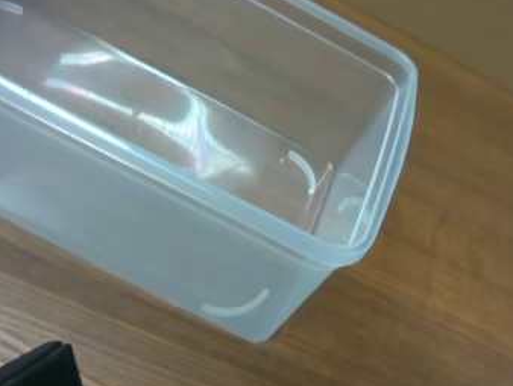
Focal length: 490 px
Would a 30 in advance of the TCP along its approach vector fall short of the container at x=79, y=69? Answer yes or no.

No.

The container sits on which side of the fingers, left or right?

Left.

